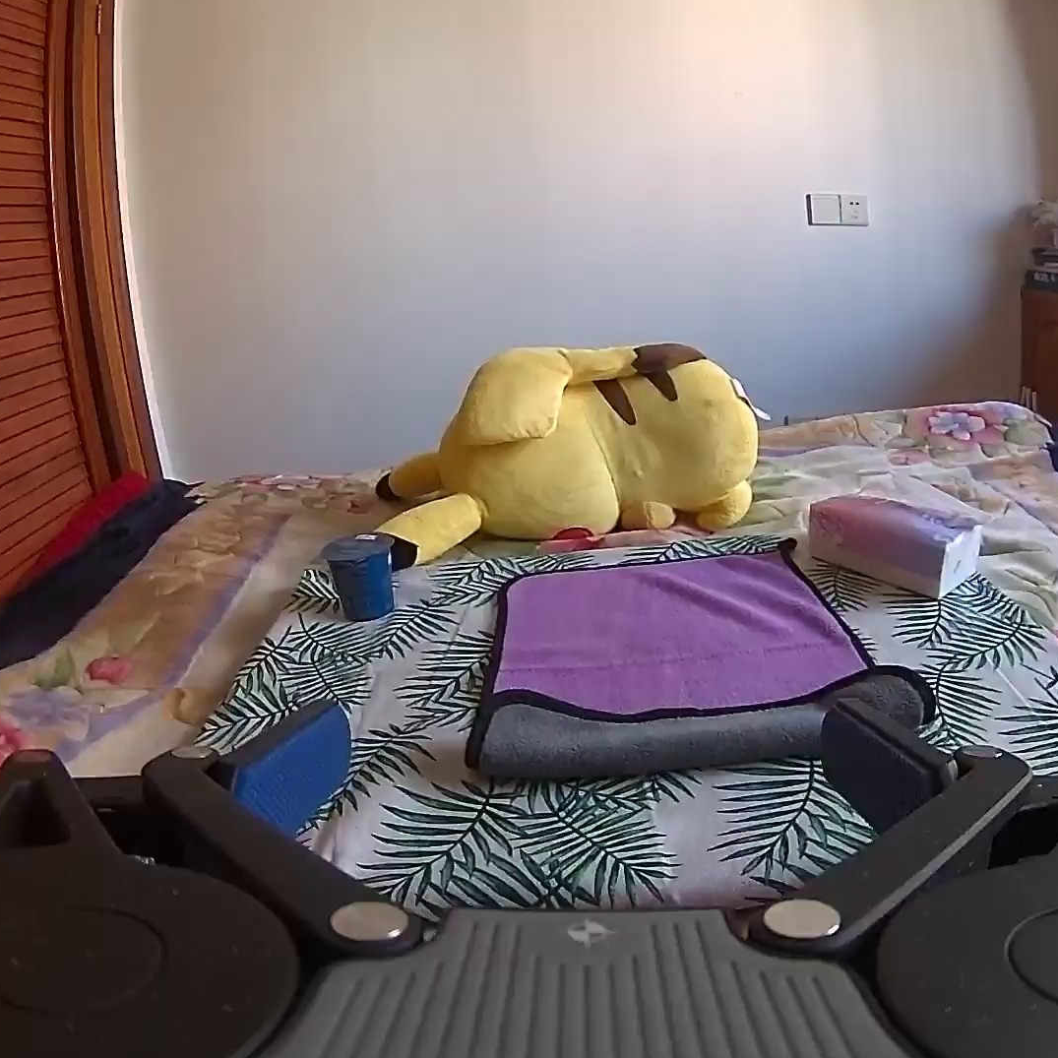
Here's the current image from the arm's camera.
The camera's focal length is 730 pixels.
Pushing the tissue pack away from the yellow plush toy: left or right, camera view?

right

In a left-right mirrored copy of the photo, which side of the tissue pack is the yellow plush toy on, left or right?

right

